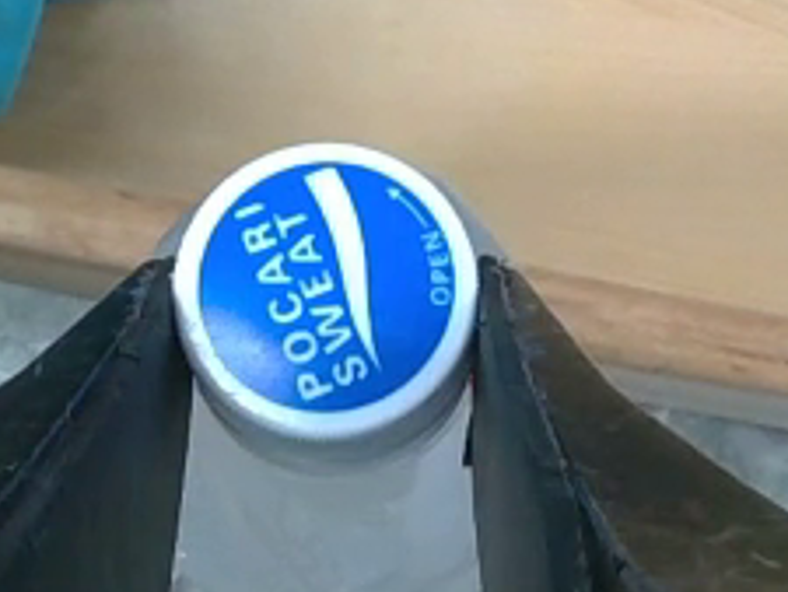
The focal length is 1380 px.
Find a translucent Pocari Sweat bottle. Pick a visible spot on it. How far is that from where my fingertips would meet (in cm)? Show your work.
Where the fingertips would meet: at (327, 300), depth ~ 14.9 cm
Translucent Pocari Sweat bottle: at (323, 285), depth ~ 12.8 cm
Forward = object depth - fingertip depth = 12.8 - 14.9 = -2.1 cm
Right of the fingertips ~ 0.0 cm
Down from the fingertips ~ -0.4 cm
Total distance = sqrt(forward**2 + right**2 + down**2) = sqrt((-2.1)**2 + 0.0**2 + (-0.4)**2) = 2.1 cm
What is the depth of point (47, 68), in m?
0.352
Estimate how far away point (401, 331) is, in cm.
12.8
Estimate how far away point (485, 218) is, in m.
0.344
